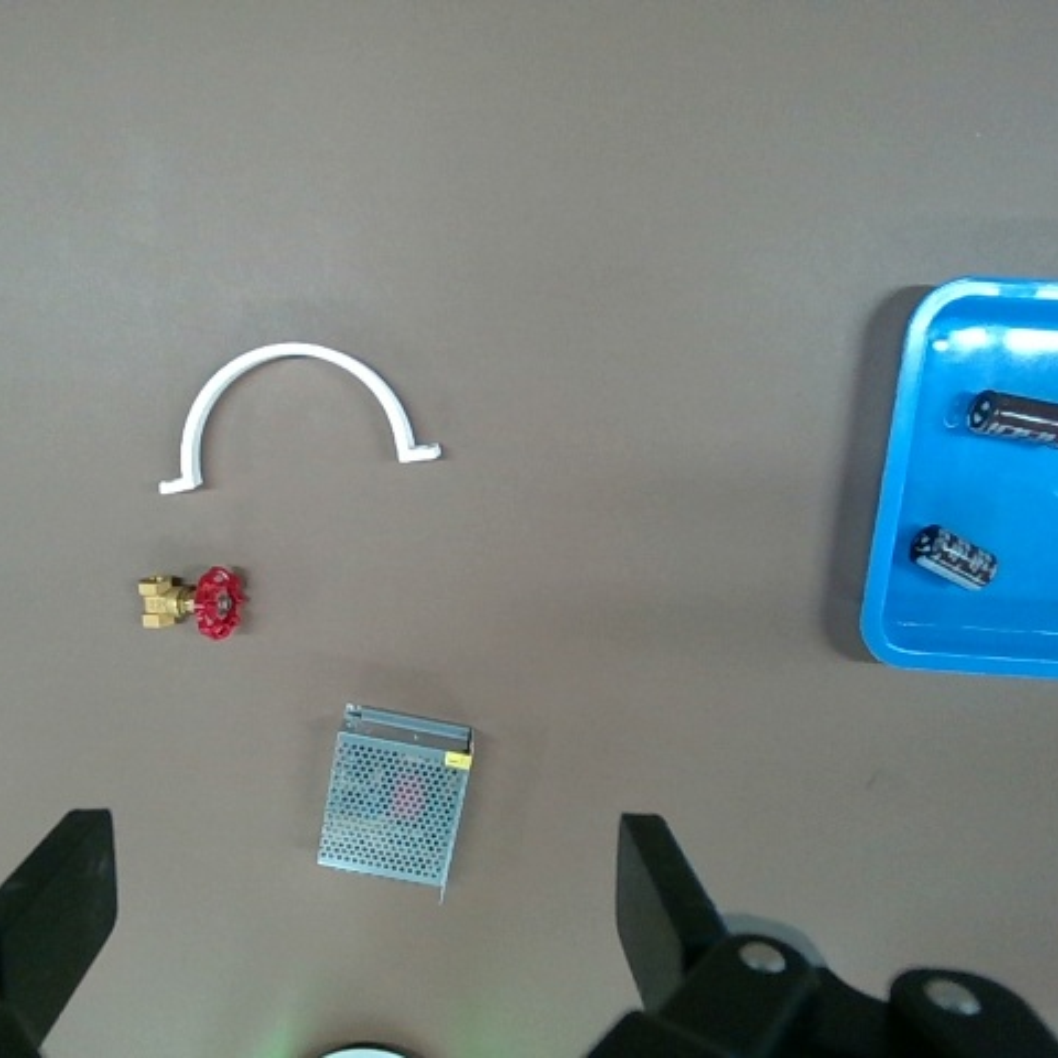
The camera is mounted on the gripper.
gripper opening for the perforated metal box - 9.5cm.
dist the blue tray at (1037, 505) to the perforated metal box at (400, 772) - 48.9cm.
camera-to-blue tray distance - 59.6cm.
